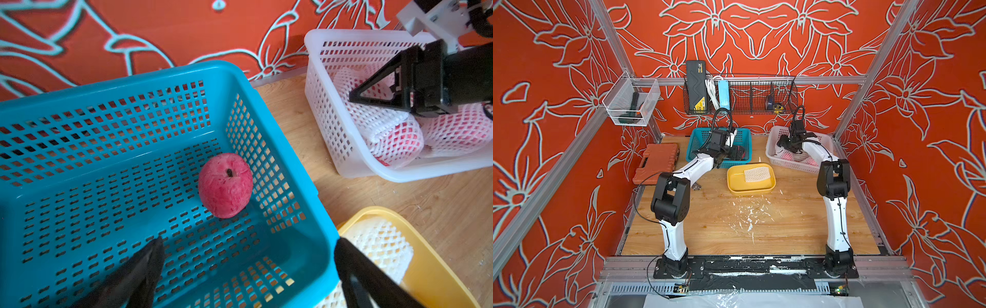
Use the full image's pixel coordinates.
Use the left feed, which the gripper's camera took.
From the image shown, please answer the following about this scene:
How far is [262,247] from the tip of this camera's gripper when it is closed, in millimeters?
154

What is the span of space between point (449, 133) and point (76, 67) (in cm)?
57.1

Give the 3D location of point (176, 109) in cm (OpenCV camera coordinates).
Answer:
(-10.5, -5.2, 24.5)

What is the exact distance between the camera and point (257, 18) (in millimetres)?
298

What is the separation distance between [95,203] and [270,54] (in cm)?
38.6

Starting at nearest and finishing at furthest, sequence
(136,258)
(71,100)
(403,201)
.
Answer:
1. (136,258)
2. (71,100)
3. (403,201)

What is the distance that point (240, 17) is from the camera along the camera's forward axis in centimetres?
28.3

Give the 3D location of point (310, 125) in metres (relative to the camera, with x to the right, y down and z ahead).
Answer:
(0.122, -0.045, 0.344)

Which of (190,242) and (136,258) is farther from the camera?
(190,242)

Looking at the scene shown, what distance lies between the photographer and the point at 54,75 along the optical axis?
0.733 ft

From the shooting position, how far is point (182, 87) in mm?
226

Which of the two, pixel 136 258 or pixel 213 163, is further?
pixel 213 163

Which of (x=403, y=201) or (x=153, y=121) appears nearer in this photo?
(x=153, y=121)

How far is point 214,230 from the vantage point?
0.766ft

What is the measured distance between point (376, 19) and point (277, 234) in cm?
56.1

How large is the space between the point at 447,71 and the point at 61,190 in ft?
1.620

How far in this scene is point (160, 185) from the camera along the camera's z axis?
0.816 feet

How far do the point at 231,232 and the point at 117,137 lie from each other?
19.1 centimetres

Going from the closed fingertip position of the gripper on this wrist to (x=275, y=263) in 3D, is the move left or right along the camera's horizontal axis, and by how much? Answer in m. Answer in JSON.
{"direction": "right", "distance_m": 0.029}

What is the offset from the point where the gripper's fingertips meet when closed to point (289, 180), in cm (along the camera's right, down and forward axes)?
(4.1, -2.0, 8.5)

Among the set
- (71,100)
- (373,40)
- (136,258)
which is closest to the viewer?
(136,258)

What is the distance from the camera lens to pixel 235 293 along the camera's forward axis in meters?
0.168

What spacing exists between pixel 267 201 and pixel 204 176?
3.38 inches

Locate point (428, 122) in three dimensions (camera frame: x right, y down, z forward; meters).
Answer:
(0.330, -0.045, 0.317)

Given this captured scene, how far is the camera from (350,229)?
20.7 centimetres

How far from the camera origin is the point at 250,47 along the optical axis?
1.100 feet

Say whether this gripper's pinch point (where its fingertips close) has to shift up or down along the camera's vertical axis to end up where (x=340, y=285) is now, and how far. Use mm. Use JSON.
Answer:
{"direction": "down", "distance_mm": 87}
